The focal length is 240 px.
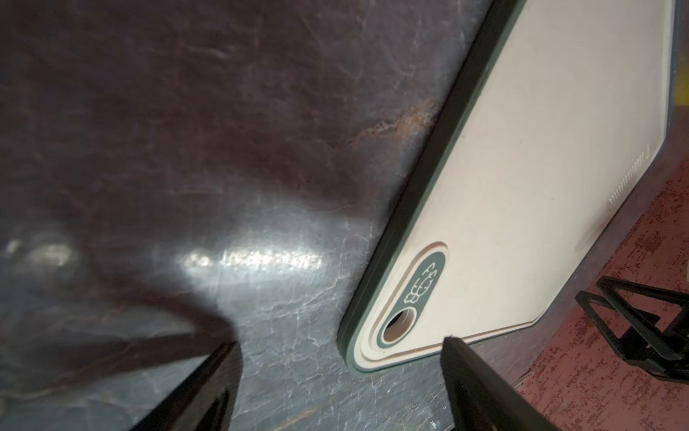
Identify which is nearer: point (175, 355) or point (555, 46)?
point (175, 355)

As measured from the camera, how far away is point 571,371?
59.1 centimetres

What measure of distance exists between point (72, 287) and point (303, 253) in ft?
0.22

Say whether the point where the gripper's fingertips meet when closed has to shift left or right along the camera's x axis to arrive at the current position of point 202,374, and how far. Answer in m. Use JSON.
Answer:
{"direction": "left", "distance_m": 0.043}

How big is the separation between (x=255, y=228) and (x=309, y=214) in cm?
2.0

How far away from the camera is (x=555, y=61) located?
0.388ft

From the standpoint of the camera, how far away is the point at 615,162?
23.6cm

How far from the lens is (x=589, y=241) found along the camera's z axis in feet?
1.12

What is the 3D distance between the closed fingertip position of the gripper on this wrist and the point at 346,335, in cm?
3.6

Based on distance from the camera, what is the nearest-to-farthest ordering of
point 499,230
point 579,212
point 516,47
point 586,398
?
point 516,47 → point 499,230 → point 579,212 → point 586,398

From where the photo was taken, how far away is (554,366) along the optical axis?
0.62m

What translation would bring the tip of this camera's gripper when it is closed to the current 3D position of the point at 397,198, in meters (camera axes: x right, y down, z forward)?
(0.025, -0.057, 0.018)

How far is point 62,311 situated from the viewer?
0.215 ft

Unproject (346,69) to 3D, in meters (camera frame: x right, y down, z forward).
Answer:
(0.001, -0.043, 0.077)

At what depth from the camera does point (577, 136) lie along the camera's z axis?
6.46 inches

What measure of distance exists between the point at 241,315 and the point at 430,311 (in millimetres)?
125

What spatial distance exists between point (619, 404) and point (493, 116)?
80.7 centimetres

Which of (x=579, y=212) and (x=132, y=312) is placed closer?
(x=132, y=312)

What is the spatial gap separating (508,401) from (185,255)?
0.327 feet

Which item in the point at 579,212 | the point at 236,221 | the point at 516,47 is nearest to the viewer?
the point at 236,221

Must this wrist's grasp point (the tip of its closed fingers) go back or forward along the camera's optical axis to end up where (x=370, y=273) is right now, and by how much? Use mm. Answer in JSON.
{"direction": "forward", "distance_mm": 26}

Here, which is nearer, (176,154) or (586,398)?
(176,154)

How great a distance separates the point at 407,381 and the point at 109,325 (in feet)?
0.73

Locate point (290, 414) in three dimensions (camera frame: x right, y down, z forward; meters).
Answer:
(-0.031, 0.112, 0.144)

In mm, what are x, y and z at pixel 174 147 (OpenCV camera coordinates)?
(-44, -16, 63)

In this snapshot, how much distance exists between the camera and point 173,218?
7.0 cm

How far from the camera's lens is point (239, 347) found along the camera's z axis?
9.6 cm
